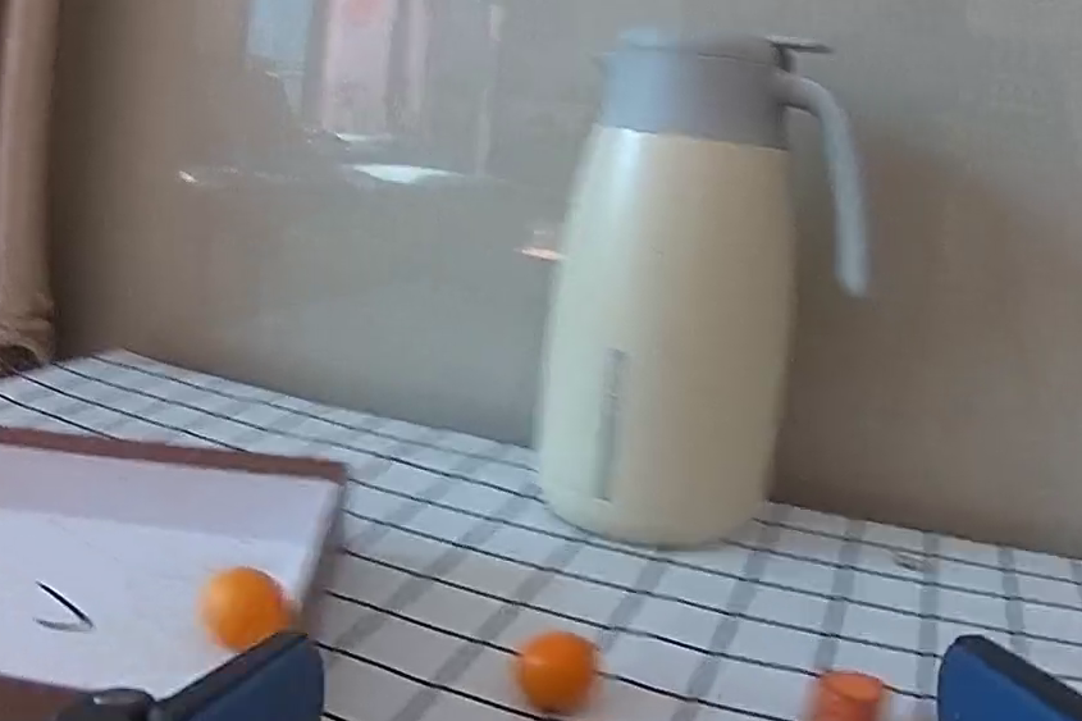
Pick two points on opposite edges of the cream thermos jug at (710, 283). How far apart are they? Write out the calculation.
Actual span ≈ 27.0 cm
Opposite edges: (671, 544), (748, 36)
Apparent span = √((748 − 671)² + (544 − 36)²) = 514 px
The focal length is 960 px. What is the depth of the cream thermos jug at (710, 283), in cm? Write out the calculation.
Depth = focal length × actual span / apparent span = 960 × 27.0 / 514 = 50.4 cm
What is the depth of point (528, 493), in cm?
56.7
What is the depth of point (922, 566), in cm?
52.6
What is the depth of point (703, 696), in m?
0.38
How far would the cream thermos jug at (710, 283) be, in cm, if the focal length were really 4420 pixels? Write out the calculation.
Depth = focal length × actual span / apparent span = 4420 × 27.0 / 514 = 232.2 cm
